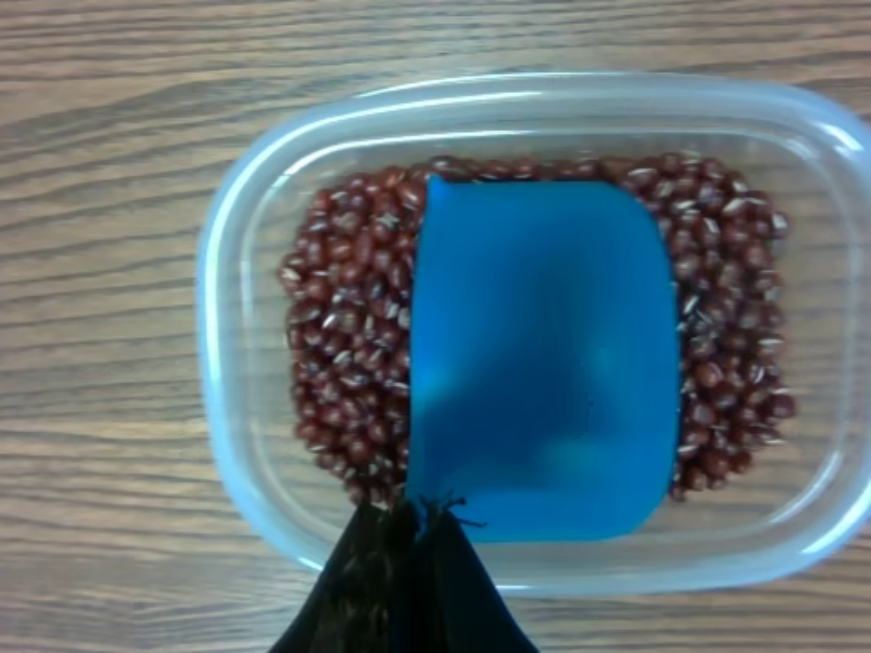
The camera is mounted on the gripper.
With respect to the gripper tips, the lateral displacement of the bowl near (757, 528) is 0.12 meters to the right.
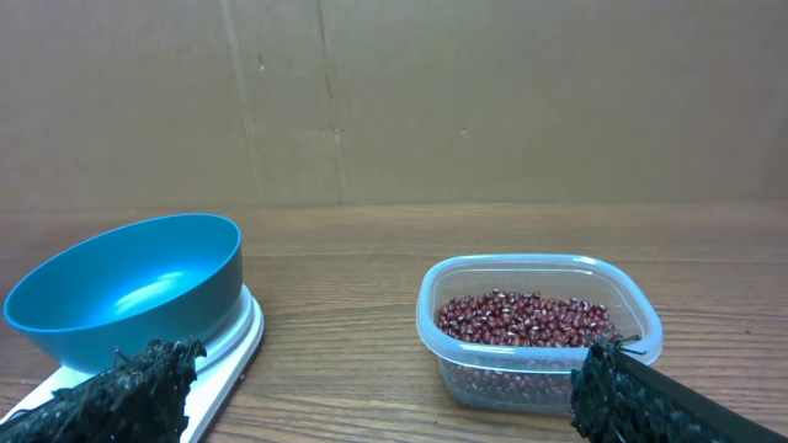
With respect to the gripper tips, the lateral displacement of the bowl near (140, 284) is 0.24 meters to the left.
